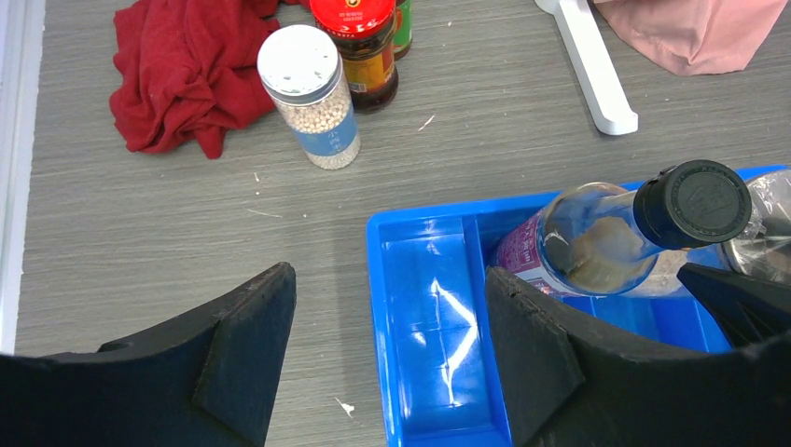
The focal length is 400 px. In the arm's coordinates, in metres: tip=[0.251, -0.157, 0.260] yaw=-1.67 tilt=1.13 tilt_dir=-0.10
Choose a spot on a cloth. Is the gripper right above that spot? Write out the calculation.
Cloth: at (190, 95)
Where the gripper would land: (391, 303)
Offset right in the image ≈ -0.182 m
Offset up in the image ≈ 0.187 m
Image right, in the arm's axes = (cos(yaw), sin(yaw)) = (cos(-1.67), sin(-1.67)) = (-0.099, -0.995)
Image up, in the arm's axes = (-sin(yaw), cos(yaw)) = (0.995, -0.099)
Move = offset right × image right + offset up × image up = -0.182 × (-0.099, -0.995) + 0.187 × (0.995, -0.099) = (0.204, 0.163) m
Goal = tip + move = (0.251, -0.157) + (0.204, 0.163) = (0.455, 0.006) m
Distance to move = √(0.204² + 0.163²) = 0.261 m
Lined up (within 0.02 m)? 0.261 ≥ 0.02, so no
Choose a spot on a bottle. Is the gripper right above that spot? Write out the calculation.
Bottle: at (583, 250)
Where the gripper would land: (391, 303)
Offset right in the image ≈ 0.100 m
Offset up in the image ≈ 0.019 m
Image right, in the arm's axes = (cos(yaw), sin(yaw)) = (cos(-1.67), sin(-1.67)) = (-0.099, -0.995)
Image up, in the arm's axes = (-sin(yaw), cos(yaw)) = (0.995, -0.099)
Move = offset right × image right + offset up × image up = 0.100 × (-0.099, -0.995) + 0.019 × (0.995, -0.099) = (0.009, -0.101) m
Goal = tip + move = (0.251, -0.157) + (0.009, -0.101) = (0.260, -0.258) m
Distance to move = √(0.009² + (-0.101)²) = 0.101 m
Lined up (within 0.02 m)? 0.101 ≥ 0.02, so no
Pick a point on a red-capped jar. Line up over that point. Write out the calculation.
Red-capped jar: at (358, 20)
Where the gripper would land: (391, 303)
Offset right in the image ≈ -0.023 m
Offset up in the image ≈ 0.204 m
Image right, in the arm's axes = (cos(yaw), sin(yaw)) = (cos(-1.67), sin(-1.67)) = (-0.099, -0.995)
Image up, in the arm's axes = (-sin(yaw), cos(yaw)) = (0.995, -0.099)
Move = offset right × image right + offset up × image up = -0.023 × (-0.099, -0.995) + 0.204 × (0.995, -0.099) = (0.205, 0.003) m
Goal = tip + move = (0.251, -0.157) + (0.205, 0.003) = (0.456, -0.154) m
Distance to move = √(0.205² + 0.003²) = 0.205 m
Lined up already (within 0.02 m)? 0.205 ≥ 0.02, so no
